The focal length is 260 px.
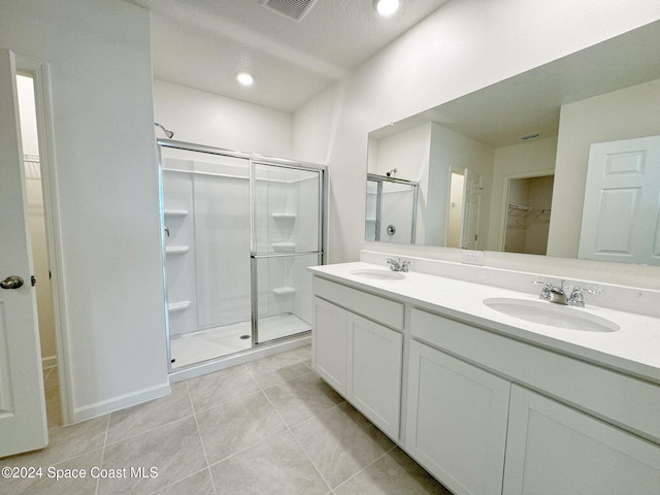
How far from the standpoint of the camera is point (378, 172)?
6.89 ft

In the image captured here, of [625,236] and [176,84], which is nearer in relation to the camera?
[625,236]

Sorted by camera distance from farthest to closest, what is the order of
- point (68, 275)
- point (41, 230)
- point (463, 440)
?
point (41, 230)
point (68, 275)
point (463, 440)

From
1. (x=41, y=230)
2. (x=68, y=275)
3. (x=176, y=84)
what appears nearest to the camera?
(x=68, y=275)

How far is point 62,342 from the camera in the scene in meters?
1.47

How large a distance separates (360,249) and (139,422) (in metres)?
1.92

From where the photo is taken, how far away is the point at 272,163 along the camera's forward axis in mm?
2301

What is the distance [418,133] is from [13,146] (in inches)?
87.8

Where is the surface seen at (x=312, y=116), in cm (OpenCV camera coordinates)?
(-18, -143, 279)

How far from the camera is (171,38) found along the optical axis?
1.88 metres

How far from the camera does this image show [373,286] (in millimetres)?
1344

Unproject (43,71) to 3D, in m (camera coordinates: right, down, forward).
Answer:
(-1.51, -0.93, 1.35)

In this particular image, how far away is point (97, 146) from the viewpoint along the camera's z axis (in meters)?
1.50

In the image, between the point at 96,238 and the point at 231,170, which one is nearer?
the point at 96,238

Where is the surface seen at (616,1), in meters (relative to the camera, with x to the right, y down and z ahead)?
(1.14, -0.98, 1.02)

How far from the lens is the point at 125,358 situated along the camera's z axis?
65.5 inches

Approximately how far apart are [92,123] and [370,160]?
184 centimetres

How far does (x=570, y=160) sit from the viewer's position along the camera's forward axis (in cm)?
119

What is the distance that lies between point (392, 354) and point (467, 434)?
410 mm

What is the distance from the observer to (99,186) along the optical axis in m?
1.52

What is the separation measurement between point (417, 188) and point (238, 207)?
1960mm

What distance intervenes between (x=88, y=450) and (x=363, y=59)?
10.3 feet

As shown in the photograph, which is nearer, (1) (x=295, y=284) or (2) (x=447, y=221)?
(2) (x=447, y=221)
